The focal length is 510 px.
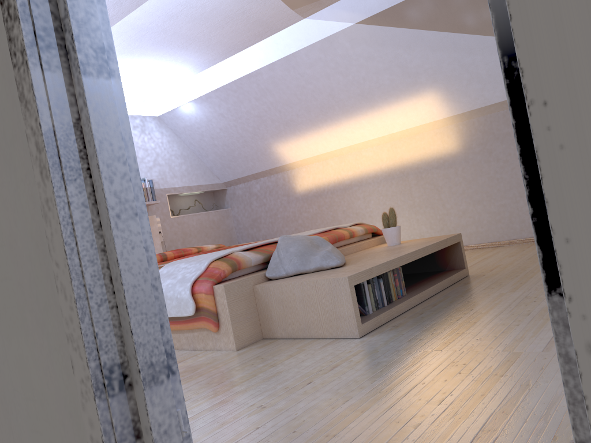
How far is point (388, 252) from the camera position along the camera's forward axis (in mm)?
3257

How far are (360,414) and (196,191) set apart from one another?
5.33 meters

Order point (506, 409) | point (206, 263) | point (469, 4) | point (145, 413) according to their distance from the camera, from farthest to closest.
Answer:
1. point (469, 4)
2. point (206, 263)
3. point (506, 409)
4. point (145, 413)

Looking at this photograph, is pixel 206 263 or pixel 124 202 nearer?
pixel 124 202

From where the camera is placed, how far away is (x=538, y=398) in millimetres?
1430

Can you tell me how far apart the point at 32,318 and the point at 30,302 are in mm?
51

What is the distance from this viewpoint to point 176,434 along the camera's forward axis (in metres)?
1.11

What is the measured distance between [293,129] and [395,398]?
14.5ft

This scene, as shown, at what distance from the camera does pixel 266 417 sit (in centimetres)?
169

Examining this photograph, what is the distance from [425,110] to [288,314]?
3014mm

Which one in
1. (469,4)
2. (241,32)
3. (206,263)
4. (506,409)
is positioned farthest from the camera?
(241,32)

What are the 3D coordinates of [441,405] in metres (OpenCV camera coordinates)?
(0.43, 0.54, 1.51)

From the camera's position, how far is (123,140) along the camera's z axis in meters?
1.12

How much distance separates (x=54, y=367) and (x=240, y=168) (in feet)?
17.1

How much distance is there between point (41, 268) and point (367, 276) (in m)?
1.58

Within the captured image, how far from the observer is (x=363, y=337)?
97.4 inches

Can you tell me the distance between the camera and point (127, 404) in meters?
1.07

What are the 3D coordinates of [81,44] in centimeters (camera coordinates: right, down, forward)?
(-45, -37, 108)

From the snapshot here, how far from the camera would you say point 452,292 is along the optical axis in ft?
10.3

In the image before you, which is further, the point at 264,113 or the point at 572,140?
the point at 264,113

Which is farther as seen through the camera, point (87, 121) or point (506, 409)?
point (506, 409)

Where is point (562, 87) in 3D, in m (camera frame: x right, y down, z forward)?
(0.23, -0.12, 0.44)

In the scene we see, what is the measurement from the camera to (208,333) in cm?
283
